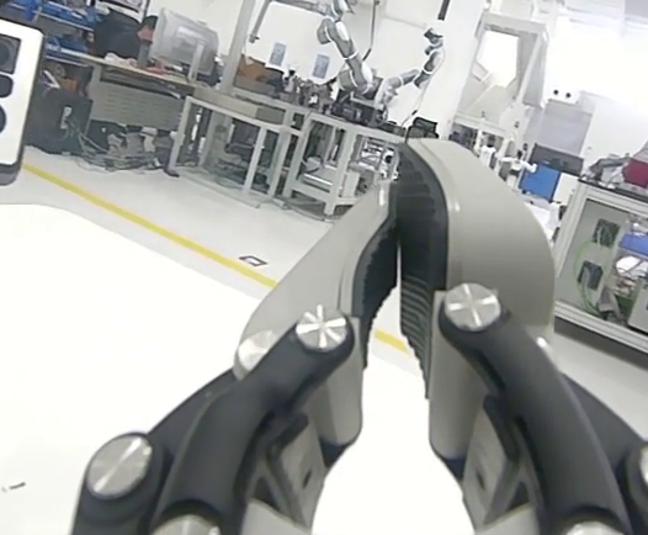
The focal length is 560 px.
the surface at (318, 381)/the surface at (181, 131) farther from lens:
The surface at (181, 131)
distance from camera to the surface at (0, 47):
0.24 metres
deeper of the surface at (343, 91) and the surface at (590, 99):
The surface at (590, 99)
camera range to the surface at (361, 165):
4.71 metres
measured depth of the surface at (192, 70):
4.43 metres
